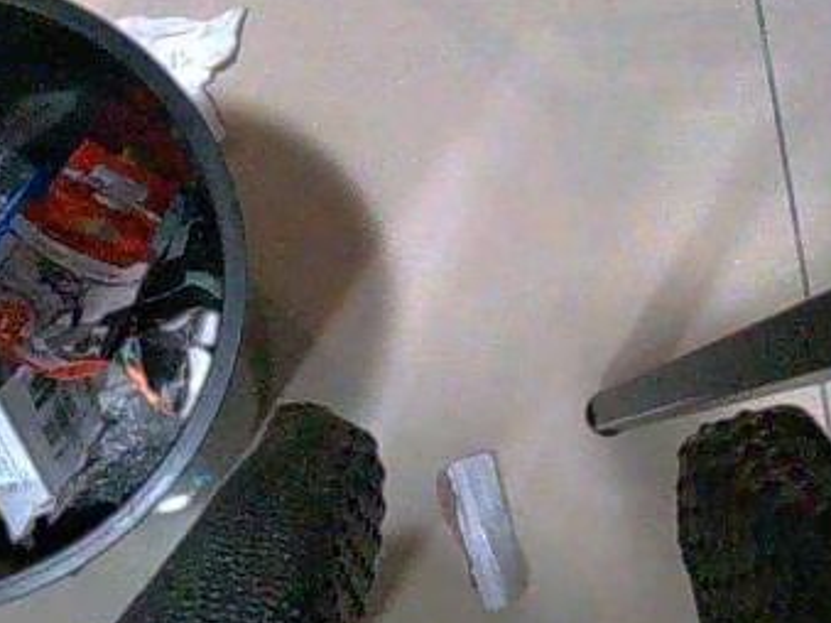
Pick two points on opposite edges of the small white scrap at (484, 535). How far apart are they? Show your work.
Actual span ≈ 9.6 cm
Endpoints: (463, 457), (504, 608)
Apparent span = √((504 − 463)² + (608 − 457)²) = 156 px
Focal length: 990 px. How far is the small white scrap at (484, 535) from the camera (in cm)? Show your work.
Depth = focal length × actual span ÷ apparent span = 990 × 9.6 ÷ 156 = 60.9 cm
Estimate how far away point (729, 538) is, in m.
0.09
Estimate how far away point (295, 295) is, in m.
0.62
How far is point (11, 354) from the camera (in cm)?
41.7
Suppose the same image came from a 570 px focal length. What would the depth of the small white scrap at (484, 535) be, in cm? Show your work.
Depth = focal length × actual span ÷ apparent span = 570 × 9.6 ÷ 156 = 35.1 cm
